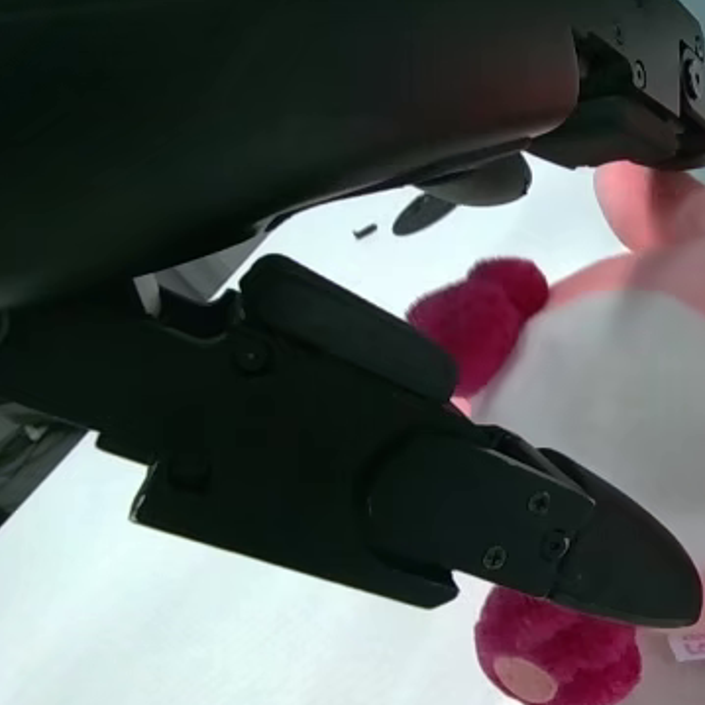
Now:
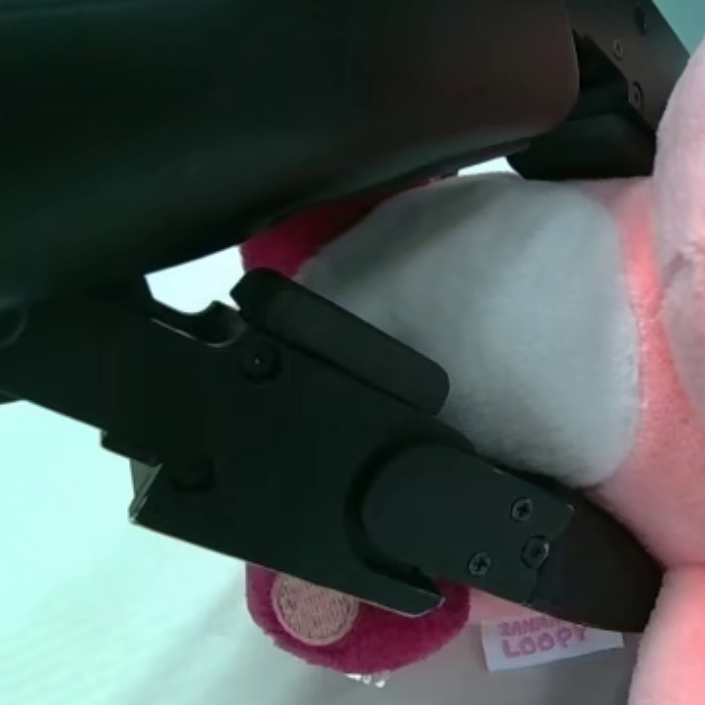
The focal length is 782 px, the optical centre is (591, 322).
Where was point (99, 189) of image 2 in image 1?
on the gripper
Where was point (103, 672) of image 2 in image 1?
out of view
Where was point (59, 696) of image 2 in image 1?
out of view
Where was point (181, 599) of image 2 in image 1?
out of view
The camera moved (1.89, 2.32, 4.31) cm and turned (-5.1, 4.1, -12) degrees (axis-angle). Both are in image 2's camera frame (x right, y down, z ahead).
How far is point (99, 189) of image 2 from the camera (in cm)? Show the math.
Match in image 1: it moves with the camera, so can't triangulate
Depth: about 5.8 cm
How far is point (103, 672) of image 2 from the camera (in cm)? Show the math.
Match in image 1: out of view, so can't triangulate
Depth: about 14.7 cm
